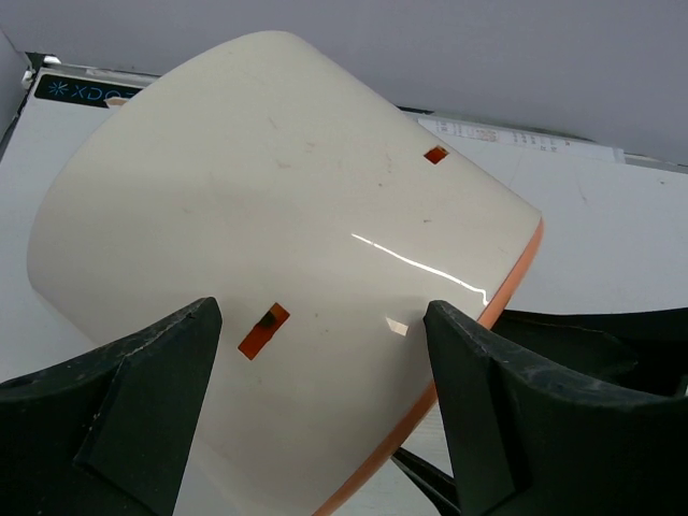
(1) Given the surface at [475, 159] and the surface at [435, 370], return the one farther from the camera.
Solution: The surface at [475, 159]
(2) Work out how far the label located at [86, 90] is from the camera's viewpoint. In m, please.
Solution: Approximately 0.46 m
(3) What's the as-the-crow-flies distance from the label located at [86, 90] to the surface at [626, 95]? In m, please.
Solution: Approximately 0.63 m
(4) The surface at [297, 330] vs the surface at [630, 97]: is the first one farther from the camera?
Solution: No
